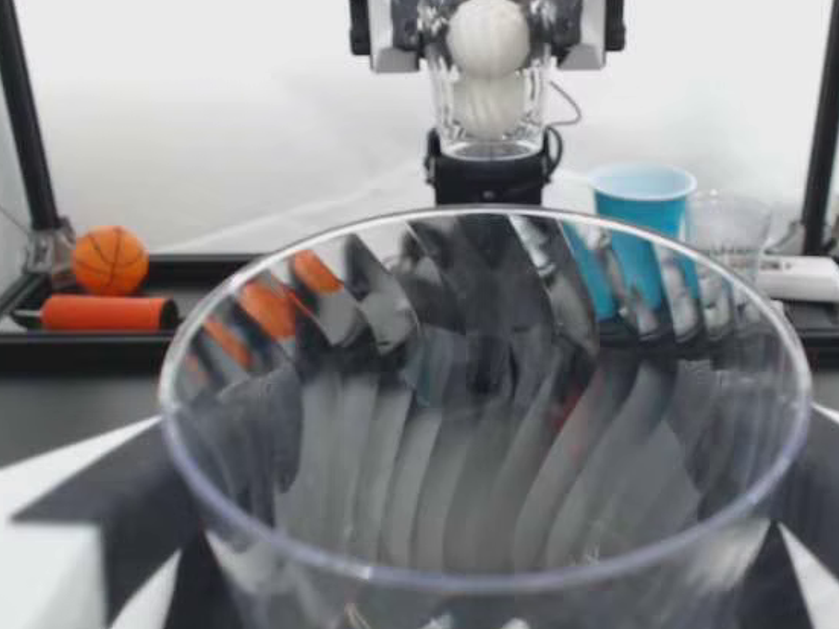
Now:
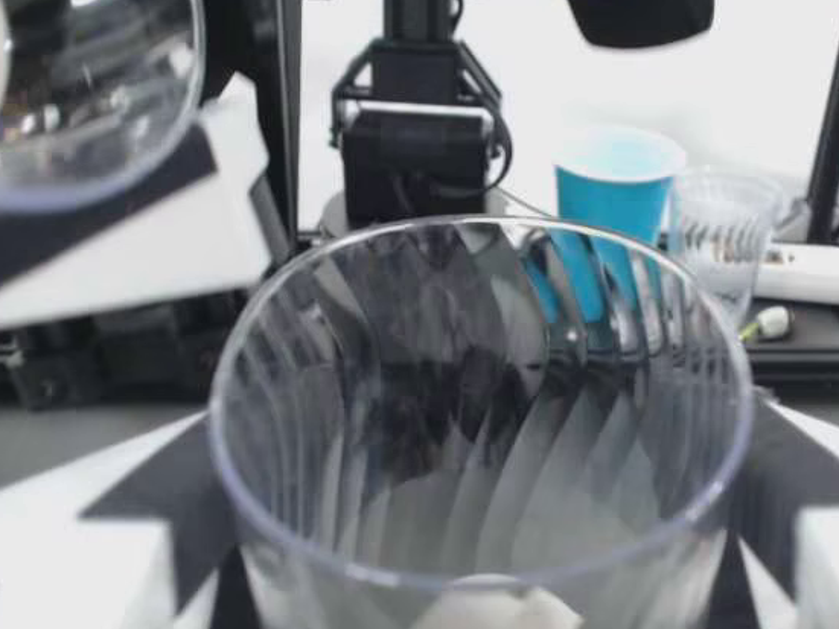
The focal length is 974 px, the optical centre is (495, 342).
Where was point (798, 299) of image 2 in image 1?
[794, 298]
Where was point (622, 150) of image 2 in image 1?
[647, 179]
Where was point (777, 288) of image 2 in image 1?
[776, 289]
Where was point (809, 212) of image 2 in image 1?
[803, 231]
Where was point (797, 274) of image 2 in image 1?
[792, 279]
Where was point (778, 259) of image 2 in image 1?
[778, 267]
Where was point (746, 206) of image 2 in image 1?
[745, 219]
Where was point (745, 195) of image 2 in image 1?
[744, 212]
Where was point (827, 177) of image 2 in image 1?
[816, 202]
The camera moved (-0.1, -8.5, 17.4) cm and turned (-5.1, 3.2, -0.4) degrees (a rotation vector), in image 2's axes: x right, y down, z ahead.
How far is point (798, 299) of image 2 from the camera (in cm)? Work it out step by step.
Same point in image 1: (794, 298)
Lens distortion: small
Without the rotation = (794, 298) rotated by (5.1, -3.2, 0.4) degrees = (738, 214)
Shift in y = 214 - 299 = -85 px
Pixels from centre = 214 - 342 = -128 px
Depth = (focal length * move down - pixels from centre * move ahead) / shift = (974 * (-8.5) - (-128) * 17.4) / (-85) = (-8279 - (-2227.2)) / (-85) = -6051.8 / (-85) = 71.2 cm
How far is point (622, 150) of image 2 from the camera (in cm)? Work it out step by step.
Same point in image 1: (647, 179)
Lens distortion: small
Without the rotation = (647, 179) rotated by (5.1, -3.2, 0.4) degrees = (595, 91)
Shift in y = 91 - 150 = -59 px
Pixels from centre = 91 - 342 = -251 px
Depth = (focal length * move down - pixels from centre * move ahead) / shift = (974 * (-8.5) - (-251) * 17.4) / (-59) = (-8279 - (-4367.4)) / (-59) = -3911.6 / (-59) = 66.3 cm
